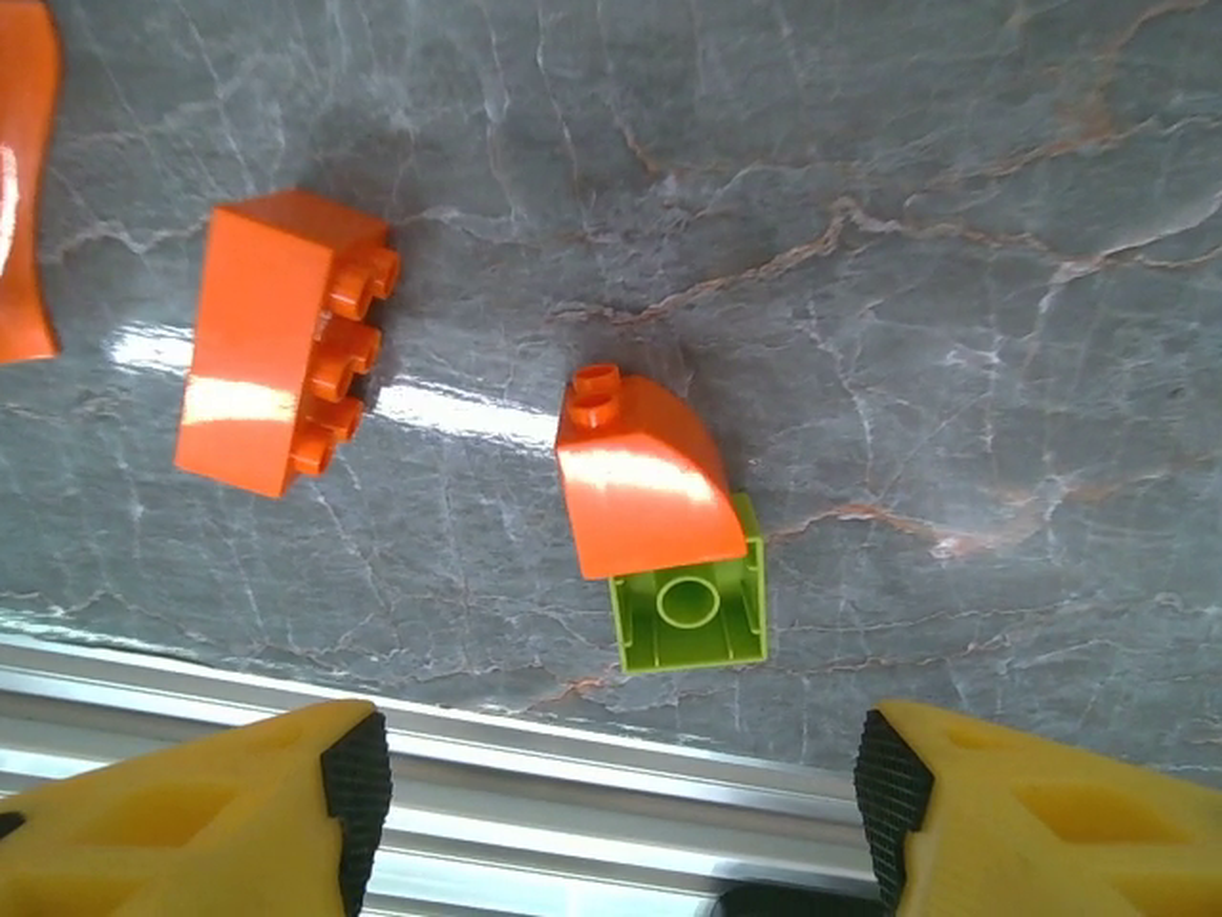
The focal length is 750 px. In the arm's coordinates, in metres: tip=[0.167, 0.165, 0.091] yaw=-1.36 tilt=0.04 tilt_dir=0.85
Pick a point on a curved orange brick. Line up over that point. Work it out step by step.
Curved orange brick: pixel (642, 476)
Where the gripper would land: (627, 536)
Gap right in the picture ≈ 0.003 m
Gap up in the picture ≈ 0.013 m
Picture right, in the arm's axes = (cos(yaw), sin(yaw)) = (cos(-1.36), sin(-1.36)) = (0.209, -0.978)
Picture up, in the arm's axes = (-sin(yaw), cos(yaw)) = (0.978, 0.209)
Move = gap right * picture right + gap up * picture up = 0.003 * (0.209, -0.978) + 0.013 * (0.978, 0.209) = (0.013, 0.000) m
New position = tip + move = (0.167, 0.165) + (0.013, 0.000) = (0.180, 0.165) m
Distance to move = sqrt(0.013^2 + 0.000^2) = 0.013 m
Already lined up (within 0.02 m)? 0.013 < 0.02, so yes
